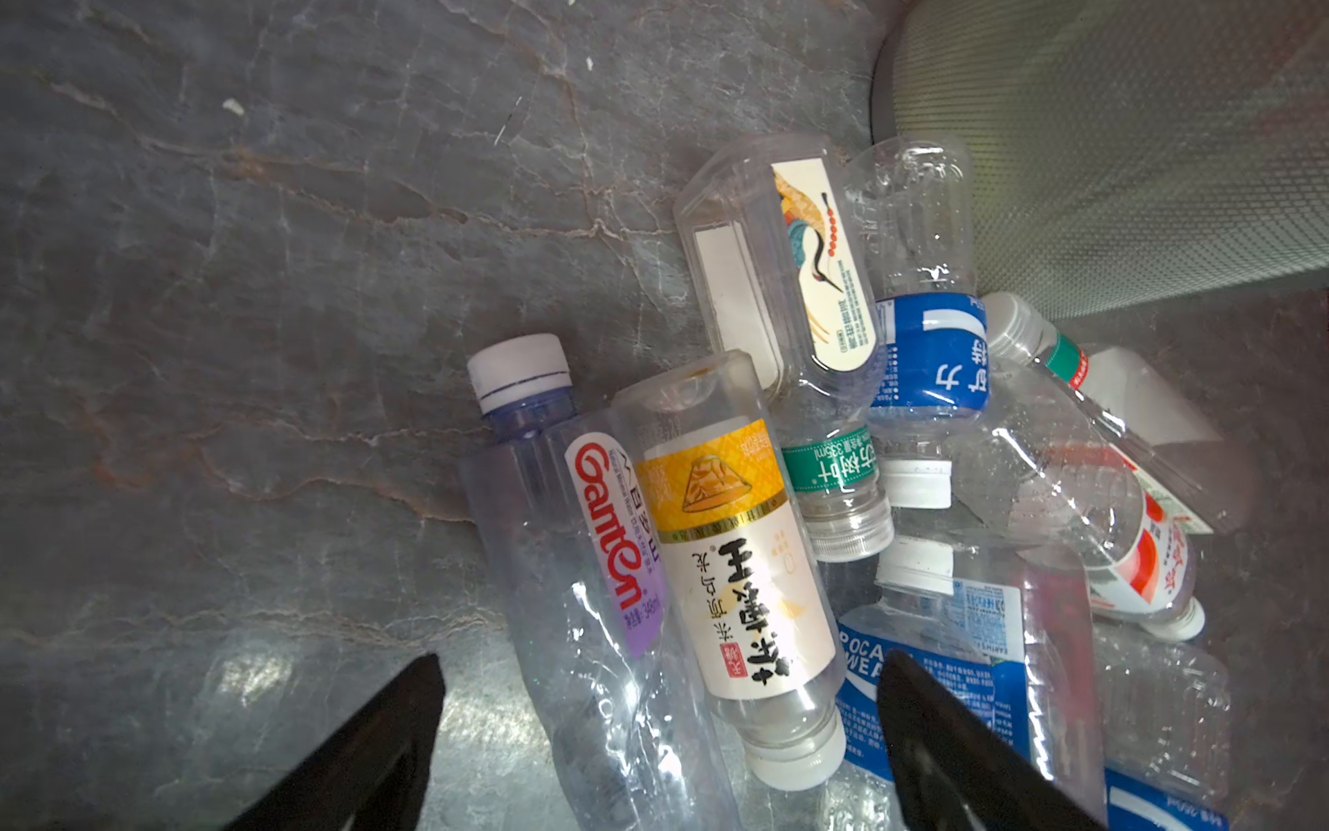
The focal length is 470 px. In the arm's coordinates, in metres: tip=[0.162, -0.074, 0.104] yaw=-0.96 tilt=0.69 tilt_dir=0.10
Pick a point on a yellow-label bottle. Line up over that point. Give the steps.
Yellow-label bottle: pixel (741, 575)
Where the gripper would land: (591, 615)
Gap right in the picture ≈ 0.050 m
Gap up in the picture ≈ 0.007 m
Picture right, in the arm's axes = (cos(yaw), sin(yaw)) = (cos(-0.96), sin(-0.96)) = (0.574, -0.819)
Picture up, in the arm's axes = (-sin(yaw), cos(yaw)) = (0.819, 0.574)
Move = gap right × picture right + gap up × picture up = 0.050 × (0.574, -0.819) + 0.007 × (0.819, 0.574) = (0.034, -0.037) m
New position = tip + move = (0.162, -0.074) + (0.034, -0.037) = (0.196, -0.111) m
Length of the move = √(0.034² + (-0.037)²) = 0.050 m
Lined up before the move (within 0.02 m)? 0.050 ≥ 0.02, so no
